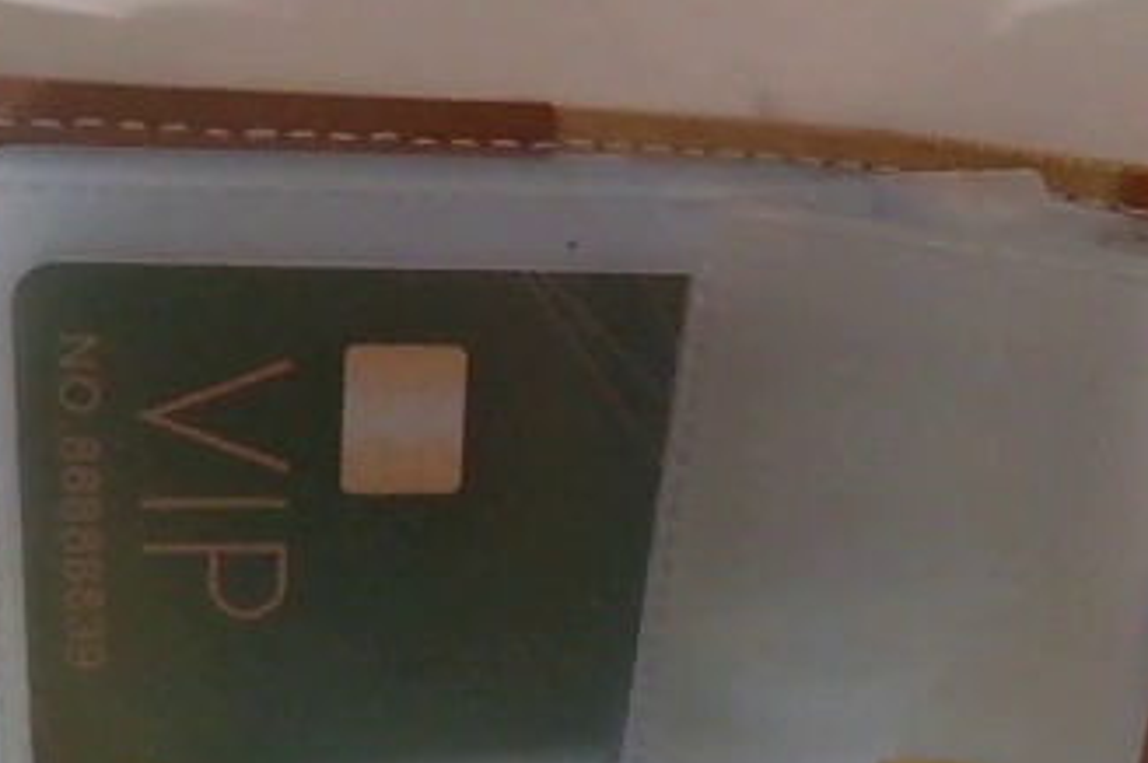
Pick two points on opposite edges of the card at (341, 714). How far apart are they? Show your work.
Real span ≈ 4.2 cm
Edge pixels: (33, 710), (621, 719)
Apparent span = √((621 - 33)² + (719 - 710)²) = 588 px
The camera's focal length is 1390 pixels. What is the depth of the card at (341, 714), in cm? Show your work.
Distance = focal length · real span / apparent span = 1390 · 4.2 / 588 = 9.9 cm
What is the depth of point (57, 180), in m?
0.087
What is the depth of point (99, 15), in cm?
10.2
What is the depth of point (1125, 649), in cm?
10.1
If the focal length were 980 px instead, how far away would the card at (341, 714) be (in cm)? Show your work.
Distance = focal length · real span / apparent span = 980 · 4.2 / 588 = 7.0 cm
